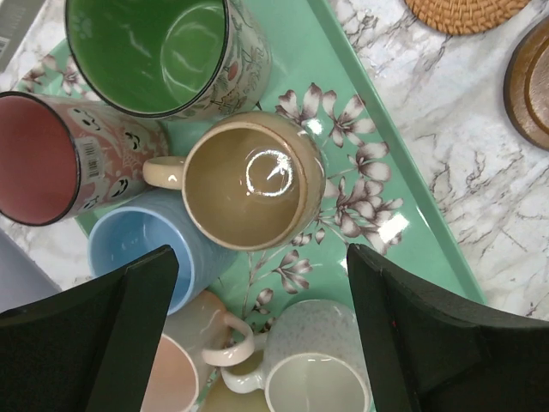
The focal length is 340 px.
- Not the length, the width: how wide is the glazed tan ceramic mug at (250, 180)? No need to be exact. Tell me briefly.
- Close to 10 cm.
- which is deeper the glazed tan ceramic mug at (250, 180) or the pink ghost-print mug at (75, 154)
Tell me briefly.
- The glazed tan ceramic mug, by depth.
